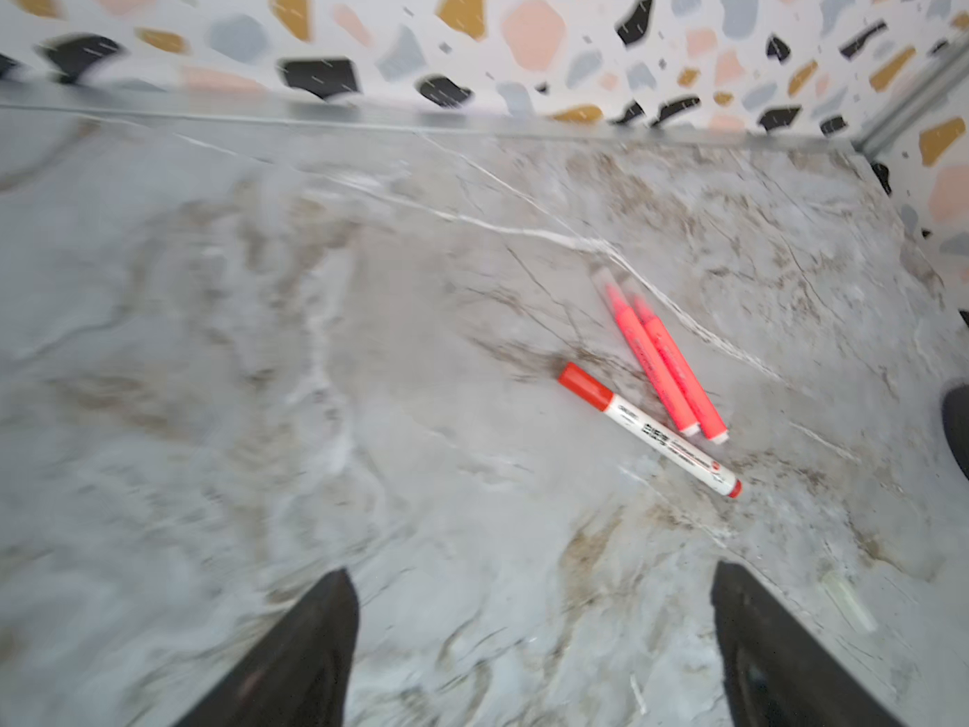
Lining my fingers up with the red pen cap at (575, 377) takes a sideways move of 2.5 centimeters right.
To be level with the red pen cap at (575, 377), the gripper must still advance 20.8 centimeters.
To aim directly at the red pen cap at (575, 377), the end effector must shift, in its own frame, down.
